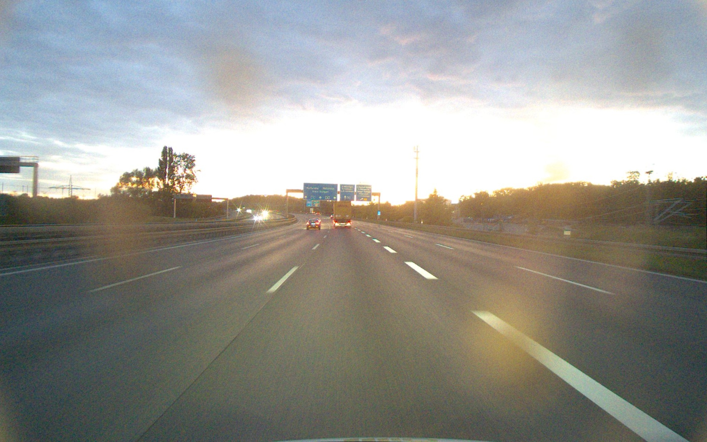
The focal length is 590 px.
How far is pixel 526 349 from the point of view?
6975mm

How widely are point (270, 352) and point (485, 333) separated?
116 inches

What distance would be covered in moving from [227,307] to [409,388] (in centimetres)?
545

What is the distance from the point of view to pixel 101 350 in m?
6.86

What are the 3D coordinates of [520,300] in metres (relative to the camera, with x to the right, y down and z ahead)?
(3.00, 1.48, 11.07)

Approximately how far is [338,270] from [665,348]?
1102 centimetres

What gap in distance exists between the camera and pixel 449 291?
12.4m

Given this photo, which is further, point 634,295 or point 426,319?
point 634,295

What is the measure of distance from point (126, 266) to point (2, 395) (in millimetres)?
14112

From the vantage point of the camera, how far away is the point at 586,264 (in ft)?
64.6

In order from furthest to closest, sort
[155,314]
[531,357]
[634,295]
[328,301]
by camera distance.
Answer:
[634,295] → [328,301] → [155,314] → [531,357]

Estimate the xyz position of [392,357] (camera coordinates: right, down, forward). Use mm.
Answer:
(366, 1476, 6599)

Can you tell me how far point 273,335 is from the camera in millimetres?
7693

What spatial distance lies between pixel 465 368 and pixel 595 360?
151 cm

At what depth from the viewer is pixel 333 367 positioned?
6.03 meters

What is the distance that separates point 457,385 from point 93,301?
26.3 feet

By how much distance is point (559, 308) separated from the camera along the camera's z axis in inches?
401

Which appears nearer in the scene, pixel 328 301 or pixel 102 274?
pixel 328 301

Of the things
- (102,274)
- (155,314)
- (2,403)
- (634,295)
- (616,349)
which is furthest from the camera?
(102,274)

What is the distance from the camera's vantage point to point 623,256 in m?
21.0

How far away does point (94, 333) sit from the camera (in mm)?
7878

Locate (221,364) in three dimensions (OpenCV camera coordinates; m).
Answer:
(-1.43, 1.46, 6.16)

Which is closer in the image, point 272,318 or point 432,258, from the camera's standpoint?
point 272,318
